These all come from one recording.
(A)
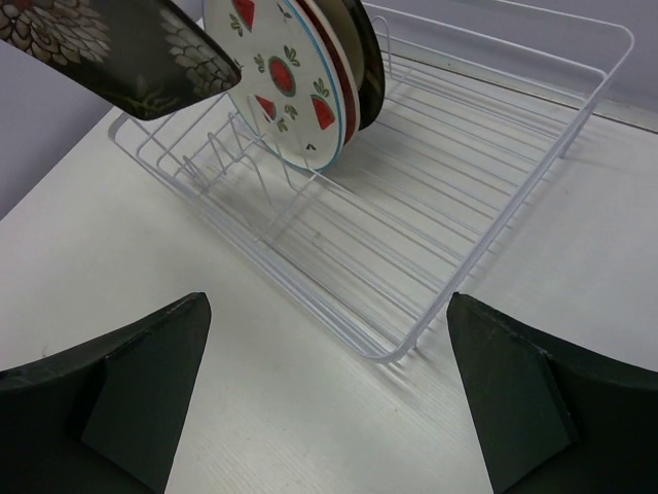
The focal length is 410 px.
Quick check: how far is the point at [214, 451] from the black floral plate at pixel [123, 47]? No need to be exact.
Taking depth into account, the point at [214, 451] and the black floral plate at pixel [123, 47] are 35 centimeters apart.
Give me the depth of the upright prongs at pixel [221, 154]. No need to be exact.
The upright prongs at pixel [221, 154] have a depth from the camera of 53 centimeters.
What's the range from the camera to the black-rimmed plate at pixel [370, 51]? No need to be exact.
The distance from the camera to the black-rimmed plate at pixel [370, 51] comes out to 33 centimeters.
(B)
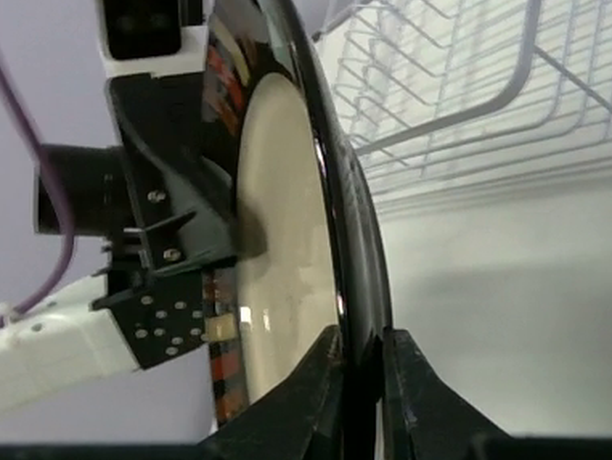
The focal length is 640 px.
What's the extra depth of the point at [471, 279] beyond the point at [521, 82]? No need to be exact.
Subtracting the depth of the point at [521, 82] from that of the point at [471, 279] gives 16 centimeters.
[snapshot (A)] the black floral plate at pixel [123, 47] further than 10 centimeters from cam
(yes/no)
Yes.
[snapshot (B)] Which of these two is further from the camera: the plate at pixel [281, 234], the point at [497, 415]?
Comparing the plate at pixel [281, 234] with the point at [497, 415], the object at greater depth is the point at [497, 415].
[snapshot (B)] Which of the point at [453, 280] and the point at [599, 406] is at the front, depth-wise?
From the camera's viewpoint, the closer of the point at [453, 280] and the point at [599, 406] is the point at [599, 406].
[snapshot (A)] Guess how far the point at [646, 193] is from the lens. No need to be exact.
The camera sees the point at [646, 193] at a depth of 34 centimeters.
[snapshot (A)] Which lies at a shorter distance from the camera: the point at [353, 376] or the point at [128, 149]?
Between the point at [353, 376] and the point at [128, 149], the one that comes first in depth is the point at [353, 376].
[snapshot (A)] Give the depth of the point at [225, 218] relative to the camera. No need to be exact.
The point at [225, 218] appears at a camera distance of 48 centimeters.
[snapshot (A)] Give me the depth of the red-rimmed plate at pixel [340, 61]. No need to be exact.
The distance from the camera to the red-rimmed plate at pixel [340, 61] comes out to 32 centimeters.
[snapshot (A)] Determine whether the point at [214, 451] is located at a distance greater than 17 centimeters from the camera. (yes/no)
Yes.
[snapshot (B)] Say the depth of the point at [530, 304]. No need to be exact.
The estimated depth of the point at [530, 304] from the camera is 41 centimeters.
